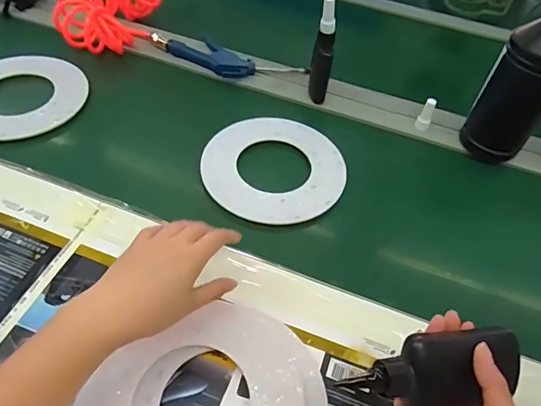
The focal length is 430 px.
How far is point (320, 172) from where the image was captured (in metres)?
0.581

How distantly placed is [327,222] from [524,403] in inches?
11.33

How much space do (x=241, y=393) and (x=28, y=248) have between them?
289 millimetres

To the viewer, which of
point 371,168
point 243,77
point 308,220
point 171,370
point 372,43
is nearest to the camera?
point 171,370

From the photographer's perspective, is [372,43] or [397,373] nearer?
[397,373]

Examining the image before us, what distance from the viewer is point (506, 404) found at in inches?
11.15

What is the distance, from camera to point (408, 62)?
1115mm

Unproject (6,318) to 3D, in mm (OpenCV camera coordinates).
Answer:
(-263, 115, 427)

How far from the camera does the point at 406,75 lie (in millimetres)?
1140

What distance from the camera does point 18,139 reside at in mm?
597

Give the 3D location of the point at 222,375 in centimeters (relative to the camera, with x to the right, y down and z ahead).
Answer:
(-4.5, 16.5, 40.8)

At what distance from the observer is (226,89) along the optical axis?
2.384 ft

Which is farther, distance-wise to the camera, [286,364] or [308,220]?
[308,220]

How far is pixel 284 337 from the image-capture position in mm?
416

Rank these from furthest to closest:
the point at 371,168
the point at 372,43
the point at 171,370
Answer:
the point at 372,43 → the point at 371,168 → the point at 171,370

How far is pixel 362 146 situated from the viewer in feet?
2.104

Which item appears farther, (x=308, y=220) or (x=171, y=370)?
(x=308, y=220)

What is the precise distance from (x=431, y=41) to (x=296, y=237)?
2.539 feet

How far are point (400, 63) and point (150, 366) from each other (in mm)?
1002

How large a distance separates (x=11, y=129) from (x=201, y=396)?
1.502 feet

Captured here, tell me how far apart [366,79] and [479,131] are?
580 millimetres

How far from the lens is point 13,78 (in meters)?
0.653

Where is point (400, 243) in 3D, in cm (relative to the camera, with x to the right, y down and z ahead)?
(16.7, 5.2, 54.9)
